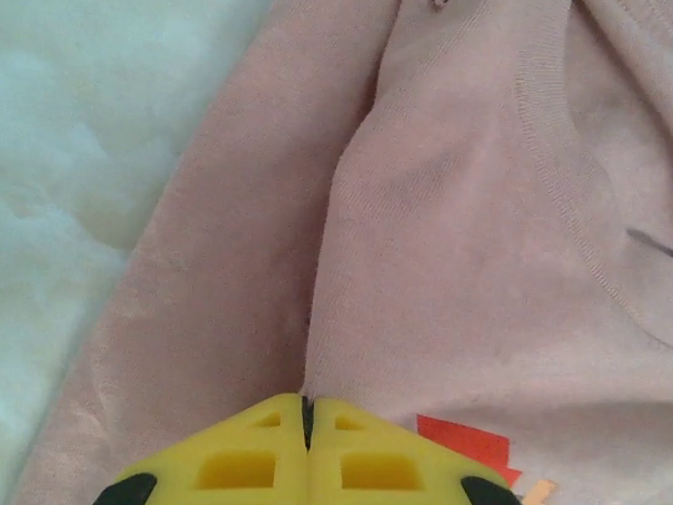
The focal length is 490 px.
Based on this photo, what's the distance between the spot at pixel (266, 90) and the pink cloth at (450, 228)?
0.063 meters

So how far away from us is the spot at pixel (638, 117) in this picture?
0.166 meters

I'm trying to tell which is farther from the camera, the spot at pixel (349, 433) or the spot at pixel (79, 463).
the spot at pixel (79, 463)

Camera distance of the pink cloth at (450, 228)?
0.138 meters

